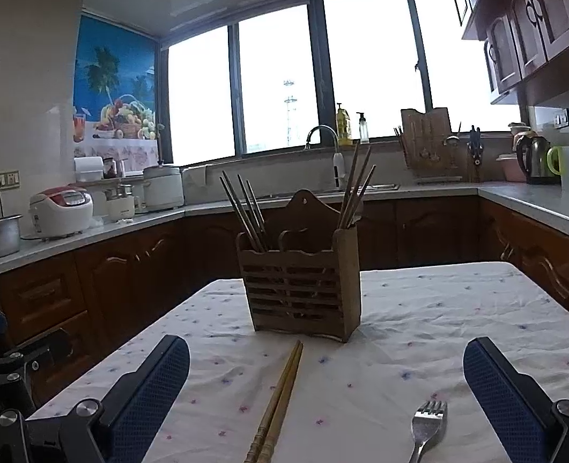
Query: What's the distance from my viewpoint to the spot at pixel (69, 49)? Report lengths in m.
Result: 1.350 m.
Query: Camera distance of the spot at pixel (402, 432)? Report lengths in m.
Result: 0.200 m.
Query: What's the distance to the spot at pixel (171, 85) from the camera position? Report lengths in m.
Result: 2.081 m.
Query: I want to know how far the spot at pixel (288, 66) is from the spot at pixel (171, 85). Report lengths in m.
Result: 0.849 m.
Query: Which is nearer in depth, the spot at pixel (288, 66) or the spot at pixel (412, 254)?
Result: The spot at pixel (412, 254).
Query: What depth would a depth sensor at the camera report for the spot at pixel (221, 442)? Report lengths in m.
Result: 0.218 m.
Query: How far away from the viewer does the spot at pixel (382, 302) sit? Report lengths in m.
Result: 0.443 m.
